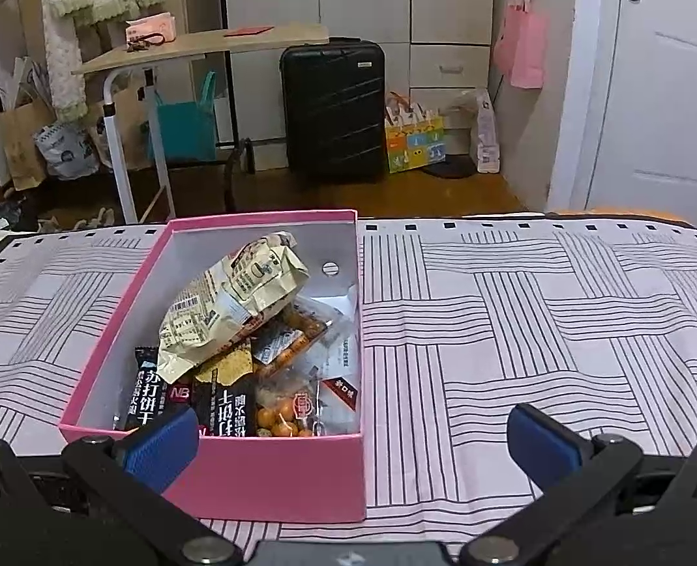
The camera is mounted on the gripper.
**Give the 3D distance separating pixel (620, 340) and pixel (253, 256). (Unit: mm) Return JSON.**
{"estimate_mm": 391}

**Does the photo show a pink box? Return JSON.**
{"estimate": true}

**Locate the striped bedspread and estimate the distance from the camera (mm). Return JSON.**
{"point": [570, 337], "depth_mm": 481}

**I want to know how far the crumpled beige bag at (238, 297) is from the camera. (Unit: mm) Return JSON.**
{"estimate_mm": 360}

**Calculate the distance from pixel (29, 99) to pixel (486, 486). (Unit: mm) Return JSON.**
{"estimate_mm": 2016}

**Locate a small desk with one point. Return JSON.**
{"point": [199, 50]}

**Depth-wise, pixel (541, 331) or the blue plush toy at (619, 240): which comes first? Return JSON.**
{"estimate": null}

